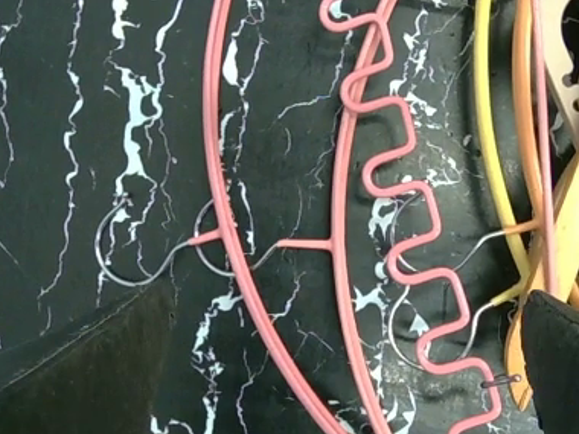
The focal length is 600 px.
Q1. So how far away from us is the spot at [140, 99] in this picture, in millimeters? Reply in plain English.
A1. The distance between the lens and the spot at [140, 99] is 362 mm.

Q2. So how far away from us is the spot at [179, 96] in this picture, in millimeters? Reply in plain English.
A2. The distance between the lens and the spot at [179, 96] is 360 mm.

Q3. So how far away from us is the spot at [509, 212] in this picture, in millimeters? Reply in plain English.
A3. The distance between the lens and the spot at [509, 212] is 311 mm.

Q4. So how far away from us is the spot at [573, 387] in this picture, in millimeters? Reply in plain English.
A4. The distance between the lens and the spot at [573, 387] is 106 mm.

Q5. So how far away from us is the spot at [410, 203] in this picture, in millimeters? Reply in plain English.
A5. The distance between the lens and the spot at [410, 203] is 348 mm.

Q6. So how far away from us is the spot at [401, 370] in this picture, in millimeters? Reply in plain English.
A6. The distance between the lens and the spot at [401, 370] is 348 mm.

